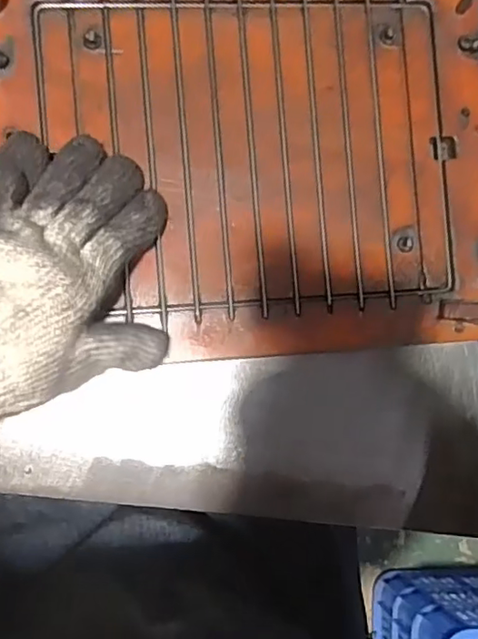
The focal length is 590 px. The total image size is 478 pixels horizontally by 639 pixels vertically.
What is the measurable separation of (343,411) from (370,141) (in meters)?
0.170

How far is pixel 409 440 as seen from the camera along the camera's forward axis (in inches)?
14.65

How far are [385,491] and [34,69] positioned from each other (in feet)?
1.092

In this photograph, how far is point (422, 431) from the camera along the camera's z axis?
0.374 meters

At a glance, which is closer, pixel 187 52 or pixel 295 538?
pixel 187 52

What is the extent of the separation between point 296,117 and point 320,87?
0.083 feet

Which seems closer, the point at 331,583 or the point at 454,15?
the point at 454,15

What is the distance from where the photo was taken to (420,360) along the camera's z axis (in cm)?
38.0

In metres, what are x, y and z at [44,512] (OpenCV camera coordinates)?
(-0.161, 0.160, 0.484)

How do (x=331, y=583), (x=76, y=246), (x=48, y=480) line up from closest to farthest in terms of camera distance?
(x=76, y=246) → (x=48, y=480) → (x=331, y=583)

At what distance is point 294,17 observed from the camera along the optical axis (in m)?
0.381

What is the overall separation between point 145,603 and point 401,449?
182 millimetres

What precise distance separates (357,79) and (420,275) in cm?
12.8

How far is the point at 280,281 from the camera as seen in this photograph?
1.193 feet

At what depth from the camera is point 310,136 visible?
374 millimetres

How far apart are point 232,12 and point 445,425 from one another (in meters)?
0.290

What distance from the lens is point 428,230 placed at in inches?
14.79

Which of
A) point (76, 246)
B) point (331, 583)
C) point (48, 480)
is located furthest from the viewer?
point (331, 583)

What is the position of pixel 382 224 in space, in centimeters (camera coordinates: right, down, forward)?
(8.9, -5.9, 37.2)

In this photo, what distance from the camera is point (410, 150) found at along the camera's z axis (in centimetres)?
37.9

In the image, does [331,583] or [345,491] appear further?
[331,583]

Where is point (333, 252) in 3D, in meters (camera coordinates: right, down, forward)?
(0.058, -0.041, 0.367)

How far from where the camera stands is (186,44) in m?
0.372
